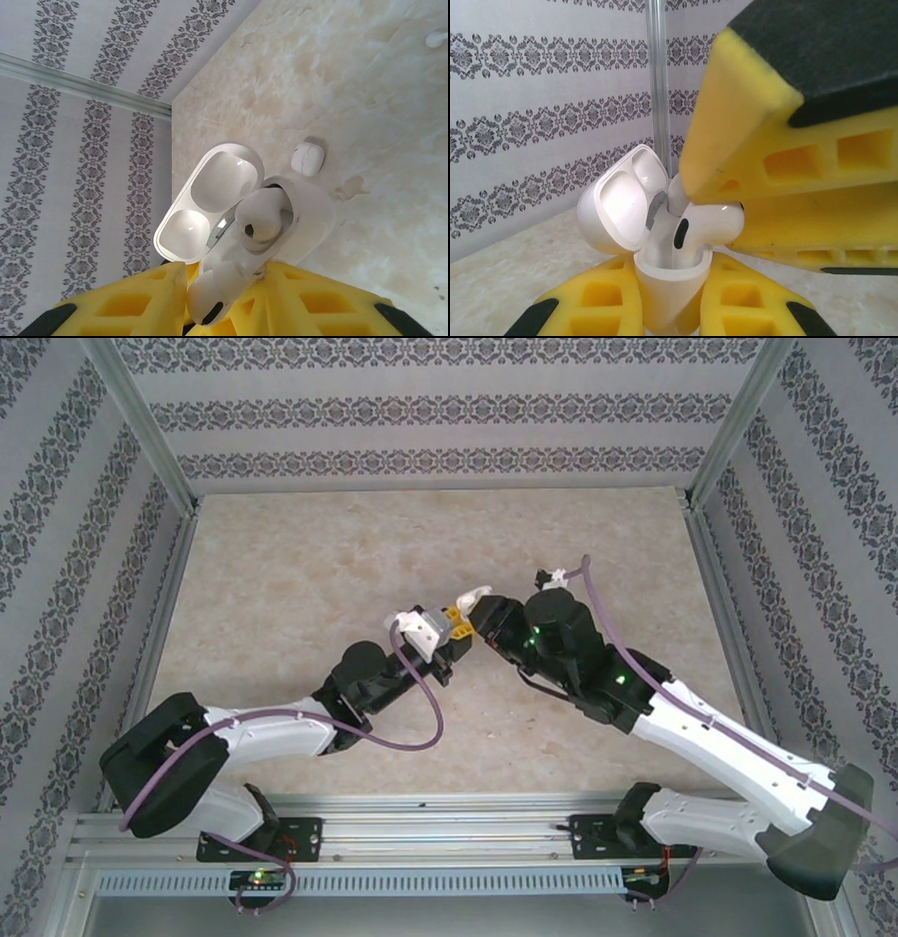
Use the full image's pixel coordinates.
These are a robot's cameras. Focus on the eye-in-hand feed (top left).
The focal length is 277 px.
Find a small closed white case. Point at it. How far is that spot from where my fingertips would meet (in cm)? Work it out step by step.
Where the fingertips would meet: pixel (226, 274), depth ~ 9.3 cm
Small closed white case: pixel (308, 157), depth ~ 37.8 cm
Forward = object depth - fingertip depth = 37.8 - 9.3 = 28.5 cm
Right of the fingertips ~ 11.5 cm
Down from the fingertips ~ -5.3 cm
Distance = sqrt(forward**2 + right**2 + down**2) = sqrt(28.5**2 + 11.5**2 + (-5.3)**2) = 31.2 cm
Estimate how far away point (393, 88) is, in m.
0.32
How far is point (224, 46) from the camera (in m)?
0.66
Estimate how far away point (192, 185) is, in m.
0.10
